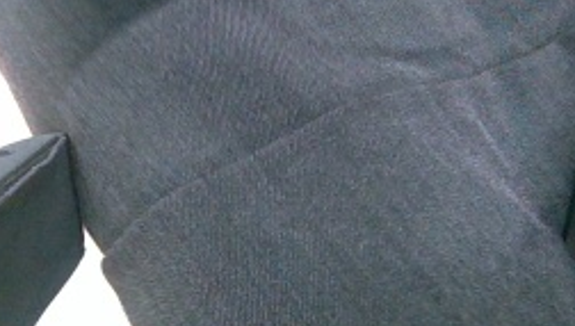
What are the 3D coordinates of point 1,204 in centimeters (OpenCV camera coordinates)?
(-4.1, 0.6, 7.1)

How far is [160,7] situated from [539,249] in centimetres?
8.8

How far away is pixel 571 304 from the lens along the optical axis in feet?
0.286

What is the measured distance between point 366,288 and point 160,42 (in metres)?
0.063

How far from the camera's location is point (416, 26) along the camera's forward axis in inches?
4.50

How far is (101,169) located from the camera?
3.74 inches

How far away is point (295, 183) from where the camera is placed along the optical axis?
9.7 centimetres

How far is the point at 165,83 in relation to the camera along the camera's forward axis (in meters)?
0.098

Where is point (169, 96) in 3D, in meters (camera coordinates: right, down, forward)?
(-0.023, -0.013, 0.098)

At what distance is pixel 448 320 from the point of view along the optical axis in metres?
0.089

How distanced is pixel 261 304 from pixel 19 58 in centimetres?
7.3

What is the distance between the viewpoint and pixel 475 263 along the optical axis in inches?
3.57

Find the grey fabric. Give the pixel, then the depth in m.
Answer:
(322, 261), 0.092 m

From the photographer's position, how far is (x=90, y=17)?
10.3 centimetres
